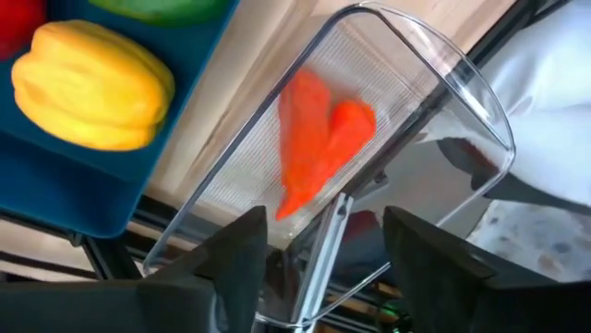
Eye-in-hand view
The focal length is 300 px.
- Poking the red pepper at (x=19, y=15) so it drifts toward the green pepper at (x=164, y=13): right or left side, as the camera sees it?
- Left.
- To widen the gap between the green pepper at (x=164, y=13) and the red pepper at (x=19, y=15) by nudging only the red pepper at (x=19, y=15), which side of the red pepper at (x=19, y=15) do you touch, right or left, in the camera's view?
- Right.
